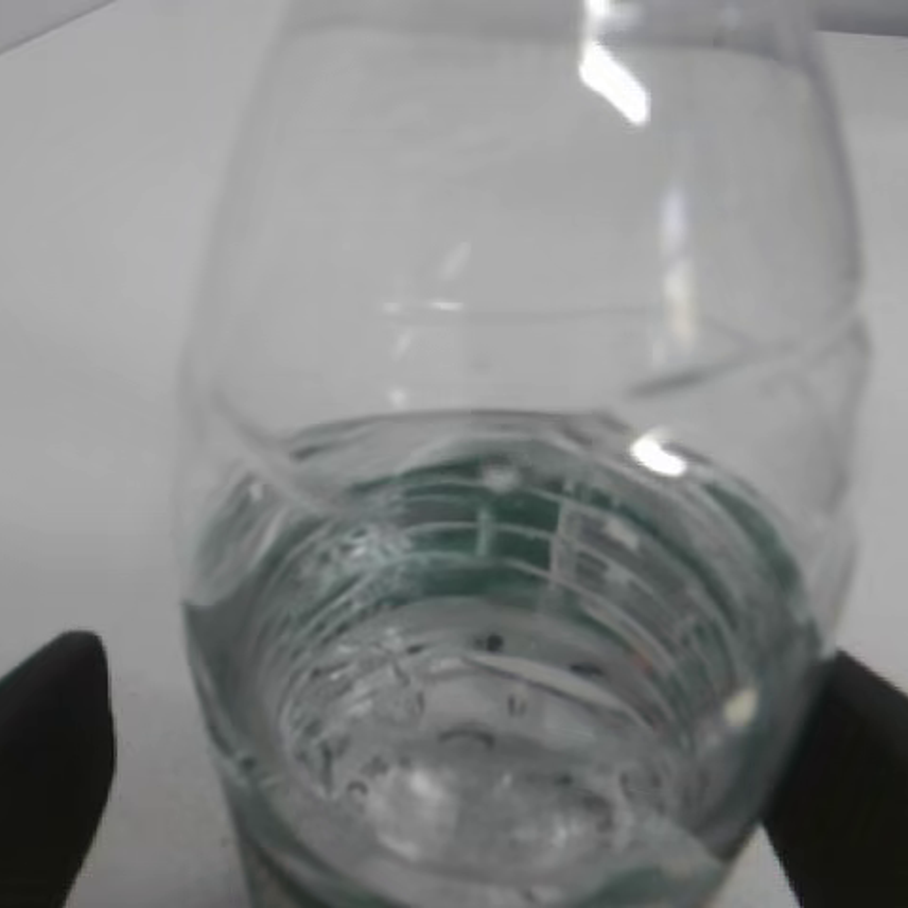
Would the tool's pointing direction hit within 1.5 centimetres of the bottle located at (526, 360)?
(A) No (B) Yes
(A) No

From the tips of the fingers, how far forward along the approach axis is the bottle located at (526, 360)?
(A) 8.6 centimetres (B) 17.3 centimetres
(B) 17.3 centimetres

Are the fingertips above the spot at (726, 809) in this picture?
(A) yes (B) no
(A) yes

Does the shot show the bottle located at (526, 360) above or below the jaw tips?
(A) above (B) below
(A) above

